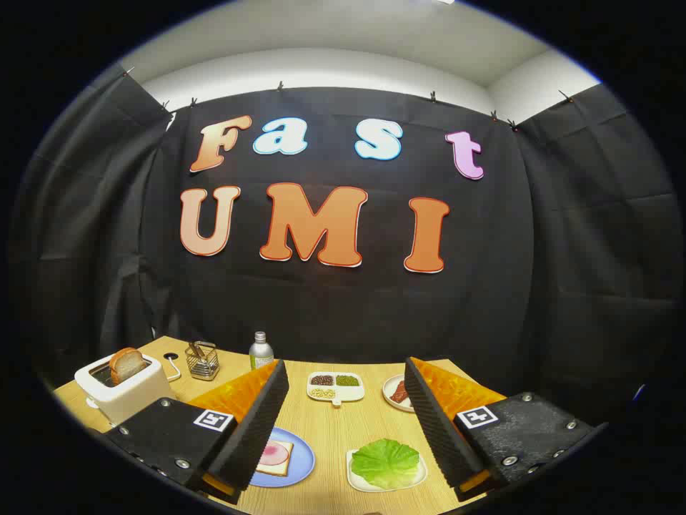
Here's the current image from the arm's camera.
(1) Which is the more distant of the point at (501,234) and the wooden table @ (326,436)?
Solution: The point at (501,234).
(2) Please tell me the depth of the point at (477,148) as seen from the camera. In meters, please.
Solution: 0.818 m.
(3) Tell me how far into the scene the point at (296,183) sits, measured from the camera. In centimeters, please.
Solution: 81.0 cm.
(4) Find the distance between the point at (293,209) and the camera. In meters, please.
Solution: 0.805 m.
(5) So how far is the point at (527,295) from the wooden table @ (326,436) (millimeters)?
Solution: 997 mm.
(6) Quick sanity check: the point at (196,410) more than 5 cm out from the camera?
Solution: Yes.
